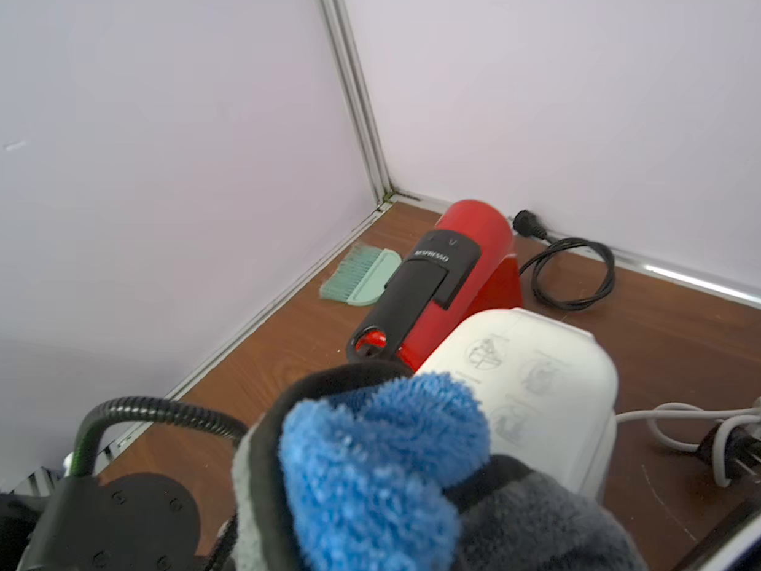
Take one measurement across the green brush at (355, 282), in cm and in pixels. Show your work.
Physical size ≈ 10.9 cm
Opposite edges: (343, 302), (377, 248)
Size in the image = sqrt((377 - 343)^2 + (302 - 248)^2) = 64 px
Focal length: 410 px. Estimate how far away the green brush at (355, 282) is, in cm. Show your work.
Depth = focal length * physical size / size in the image = 410 * 10.9 / 64 = 69.8 cm
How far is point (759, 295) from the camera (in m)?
0.478
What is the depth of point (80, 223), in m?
0.527
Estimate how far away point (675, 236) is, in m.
0.518
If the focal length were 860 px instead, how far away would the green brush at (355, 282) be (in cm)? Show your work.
Depth = focal length * physical size / size in the image = 860 * 10.9 / 64 = 146.5 cm
